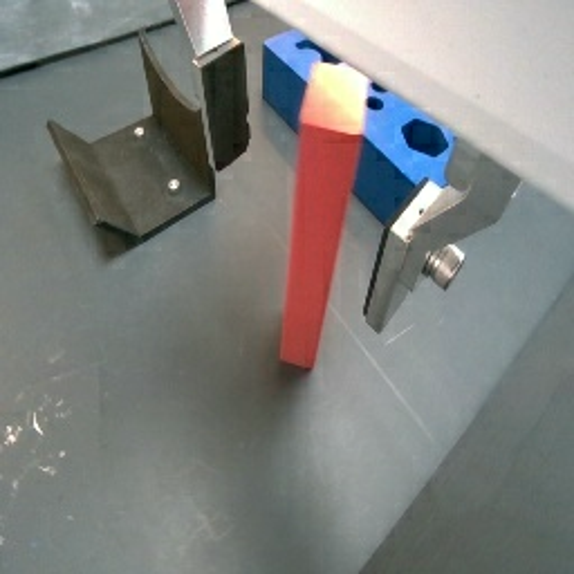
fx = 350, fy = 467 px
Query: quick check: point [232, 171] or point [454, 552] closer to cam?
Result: point [454, 552]
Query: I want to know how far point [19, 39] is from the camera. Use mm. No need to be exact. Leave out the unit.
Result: 410
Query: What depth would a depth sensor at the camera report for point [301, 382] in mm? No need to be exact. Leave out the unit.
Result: 253
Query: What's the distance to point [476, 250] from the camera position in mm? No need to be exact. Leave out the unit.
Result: 323
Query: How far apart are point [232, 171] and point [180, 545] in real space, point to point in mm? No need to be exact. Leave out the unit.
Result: 253
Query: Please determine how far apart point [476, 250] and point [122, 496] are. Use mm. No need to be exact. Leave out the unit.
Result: 324
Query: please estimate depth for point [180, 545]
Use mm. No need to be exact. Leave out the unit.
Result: 201
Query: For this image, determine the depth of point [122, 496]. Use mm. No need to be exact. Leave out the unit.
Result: 211
